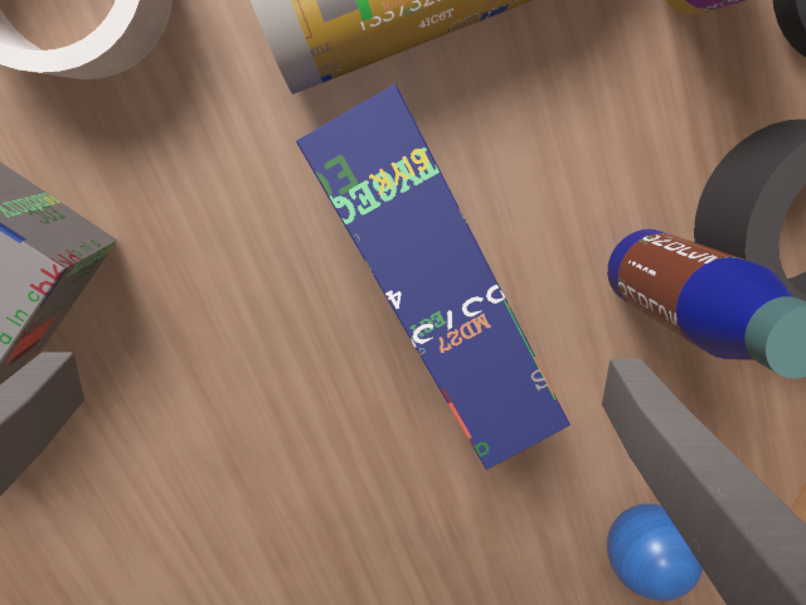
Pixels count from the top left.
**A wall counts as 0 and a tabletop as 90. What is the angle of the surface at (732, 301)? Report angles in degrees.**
20

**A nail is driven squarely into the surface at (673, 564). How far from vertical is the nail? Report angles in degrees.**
24

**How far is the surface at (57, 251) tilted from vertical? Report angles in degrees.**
0

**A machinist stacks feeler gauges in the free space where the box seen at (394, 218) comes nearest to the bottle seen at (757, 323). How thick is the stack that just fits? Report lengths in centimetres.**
6.6

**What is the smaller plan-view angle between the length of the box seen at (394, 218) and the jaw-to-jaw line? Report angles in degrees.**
61

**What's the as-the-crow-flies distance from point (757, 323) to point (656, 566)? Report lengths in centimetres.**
18.7

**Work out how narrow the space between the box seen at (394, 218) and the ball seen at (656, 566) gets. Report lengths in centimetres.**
11.2

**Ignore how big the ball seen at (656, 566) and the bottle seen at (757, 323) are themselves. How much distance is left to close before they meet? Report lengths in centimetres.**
12.6

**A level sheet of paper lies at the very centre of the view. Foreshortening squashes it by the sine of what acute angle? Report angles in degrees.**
73

